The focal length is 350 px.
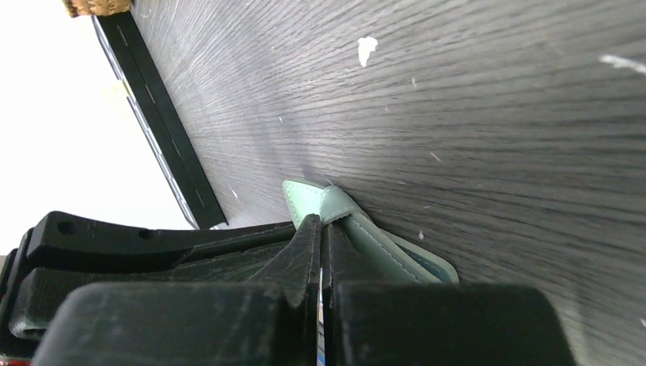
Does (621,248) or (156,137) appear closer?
(621,248)

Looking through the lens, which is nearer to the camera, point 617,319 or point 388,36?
point 617,319

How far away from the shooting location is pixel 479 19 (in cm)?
7.1

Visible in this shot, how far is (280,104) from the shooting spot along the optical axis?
17.2cm

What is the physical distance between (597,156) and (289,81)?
0.118 metres

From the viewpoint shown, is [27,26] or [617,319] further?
[27,26]

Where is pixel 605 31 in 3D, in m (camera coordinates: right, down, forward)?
(0.045, -0.024, 0.054)

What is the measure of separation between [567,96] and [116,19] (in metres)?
0.484

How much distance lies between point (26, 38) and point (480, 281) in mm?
722

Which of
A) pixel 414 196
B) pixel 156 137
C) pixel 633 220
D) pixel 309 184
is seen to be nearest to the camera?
pixel 633 220

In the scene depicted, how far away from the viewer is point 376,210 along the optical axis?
0.454 ft

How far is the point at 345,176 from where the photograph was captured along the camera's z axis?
0.485 ft

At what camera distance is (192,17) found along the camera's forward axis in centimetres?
23.1

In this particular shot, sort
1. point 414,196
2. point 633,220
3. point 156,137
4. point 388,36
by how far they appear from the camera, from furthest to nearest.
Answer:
point 156,137, point 414,196, point 388,36, point 633,220

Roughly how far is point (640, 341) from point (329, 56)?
0.111m

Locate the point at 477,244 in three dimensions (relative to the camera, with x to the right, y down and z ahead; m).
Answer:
(0.044, 0.017, 0.099)

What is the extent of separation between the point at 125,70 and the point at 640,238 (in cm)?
48.5

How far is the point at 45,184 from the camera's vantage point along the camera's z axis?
0.586m

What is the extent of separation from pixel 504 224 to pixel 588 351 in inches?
1.40

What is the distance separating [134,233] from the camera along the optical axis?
0.168m

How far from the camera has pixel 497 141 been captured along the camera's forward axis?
79 millimetres

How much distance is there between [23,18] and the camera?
547mm

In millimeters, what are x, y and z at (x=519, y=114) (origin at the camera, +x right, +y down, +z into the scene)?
(41, -14, 72)
